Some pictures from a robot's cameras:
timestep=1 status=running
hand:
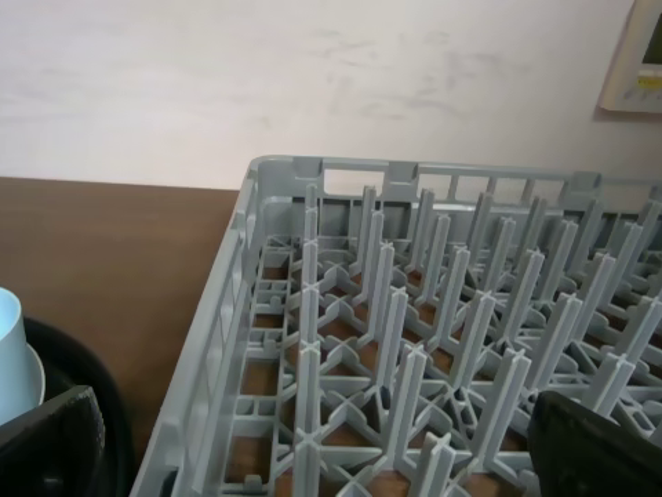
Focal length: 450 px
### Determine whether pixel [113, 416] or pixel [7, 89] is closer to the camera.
Pixel [113, 416]

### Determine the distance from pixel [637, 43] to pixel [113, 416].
24.8 inches

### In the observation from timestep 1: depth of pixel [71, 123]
22.8 inches

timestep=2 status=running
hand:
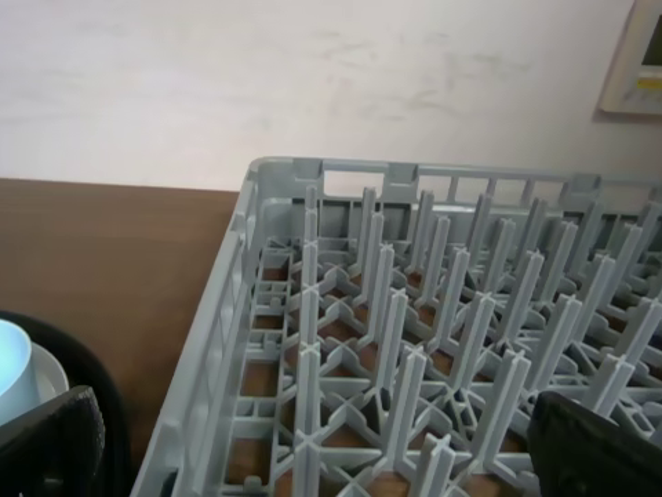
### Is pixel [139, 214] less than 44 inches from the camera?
Yep

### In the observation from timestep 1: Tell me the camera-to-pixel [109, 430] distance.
10.0 inches

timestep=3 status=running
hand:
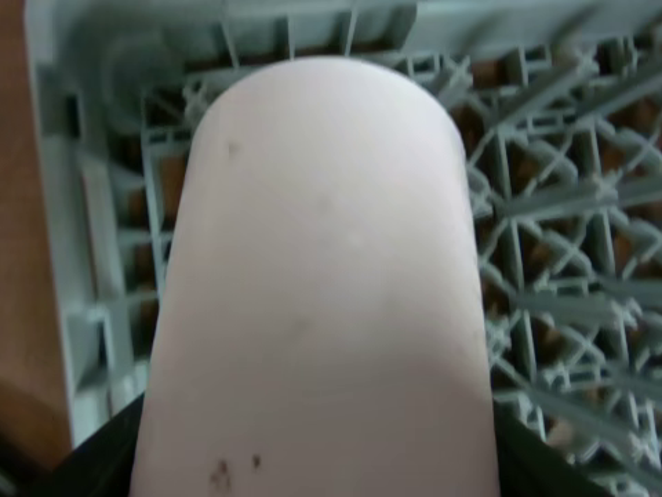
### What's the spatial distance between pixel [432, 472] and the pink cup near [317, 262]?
1.5 inches

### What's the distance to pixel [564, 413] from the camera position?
9.9 inches

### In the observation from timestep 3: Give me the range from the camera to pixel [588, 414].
10.0 inches

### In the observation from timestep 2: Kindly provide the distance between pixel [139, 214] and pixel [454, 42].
17.0 inches

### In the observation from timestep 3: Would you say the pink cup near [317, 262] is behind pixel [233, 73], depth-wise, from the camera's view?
Nope

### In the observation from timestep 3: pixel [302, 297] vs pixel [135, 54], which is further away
Pixel [135, 54]

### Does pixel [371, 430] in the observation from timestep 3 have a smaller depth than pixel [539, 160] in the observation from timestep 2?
Yep

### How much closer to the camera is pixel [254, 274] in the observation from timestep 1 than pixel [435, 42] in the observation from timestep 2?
5.7 inches

